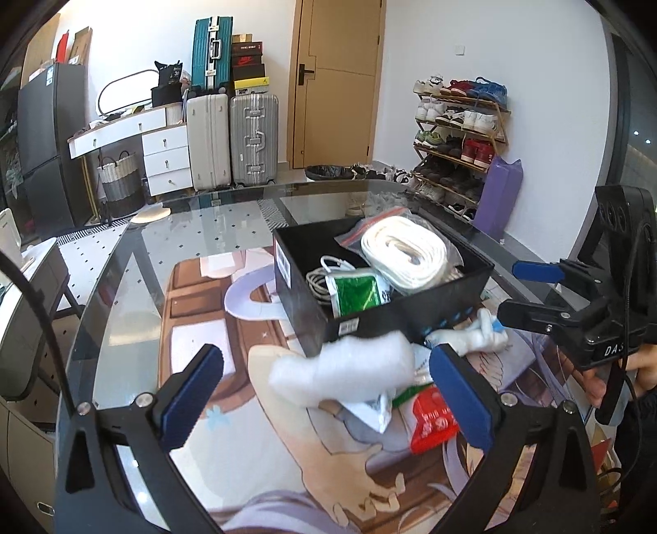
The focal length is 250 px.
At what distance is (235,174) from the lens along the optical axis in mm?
1673

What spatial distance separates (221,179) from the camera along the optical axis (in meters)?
1.65

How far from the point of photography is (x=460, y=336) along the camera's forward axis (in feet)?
0.62

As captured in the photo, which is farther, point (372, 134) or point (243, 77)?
point (372, 134)

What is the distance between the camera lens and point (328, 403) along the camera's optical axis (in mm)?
167

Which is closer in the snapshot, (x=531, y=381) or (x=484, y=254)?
(x=531, y=381)

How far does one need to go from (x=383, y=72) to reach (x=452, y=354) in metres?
2.83

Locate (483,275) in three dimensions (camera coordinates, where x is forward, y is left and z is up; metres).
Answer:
(0.198, -0.142, -0.002)

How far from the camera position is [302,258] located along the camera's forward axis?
0.794ft

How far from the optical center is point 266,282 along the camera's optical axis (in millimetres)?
272

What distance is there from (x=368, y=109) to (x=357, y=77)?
1.225 ft

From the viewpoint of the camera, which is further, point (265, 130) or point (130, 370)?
point (265, 130)

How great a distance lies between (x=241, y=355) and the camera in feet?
0.63

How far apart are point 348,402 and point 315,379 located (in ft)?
0.09

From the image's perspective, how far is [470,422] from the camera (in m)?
0.06

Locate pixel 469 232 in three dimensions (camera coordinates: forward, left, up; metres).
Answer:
(0.447, -0.286, 0.082)

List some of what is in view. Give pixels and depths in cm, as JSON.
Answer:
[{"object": "rolled white strap", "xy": [405, 255], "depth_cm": 20.0}, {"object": "red packet", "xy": [431, 418], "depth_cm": 13.6}, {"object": "black box", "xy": [410, 316], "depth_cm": 17.2}]

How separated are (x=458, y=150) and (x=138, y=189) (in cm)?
229.8
